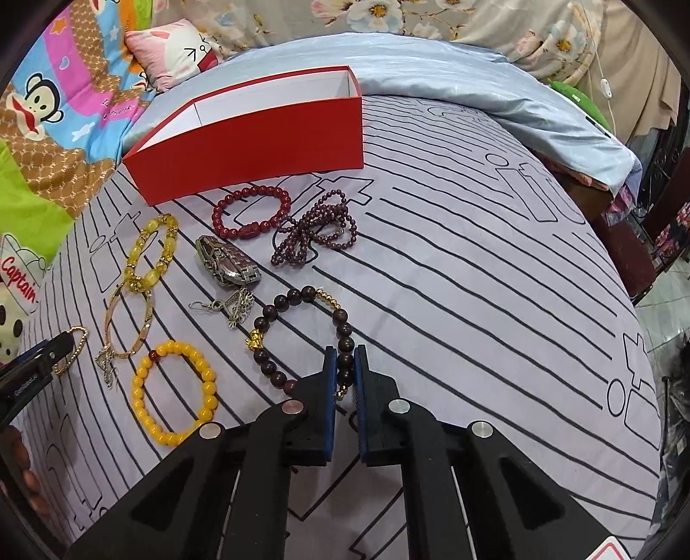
Question: In this picture, how far from the camera is the surface at 523,262 (m)?
Answer: 0.149m

Question: Which is closer to the camera if you compare the red open box at 258,142 and the surface at 416,71?
Answer: the red open box at 258,142

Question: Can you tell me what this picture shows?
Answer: A black gripper reaches toward a dark beaded bracelet on a bed with a striped sheet, where other bracelets and jewelry lie near an open red box.

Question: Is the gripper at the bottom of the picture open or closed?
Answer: The gripper is nearly closed, with only a narrow gap between its jaws.

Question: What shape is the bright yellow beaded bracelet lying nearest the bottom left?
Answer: A round ring

Question: Measured from the camera, is the spot at 224,262 farther than the surface at 374,175?
Answer: no

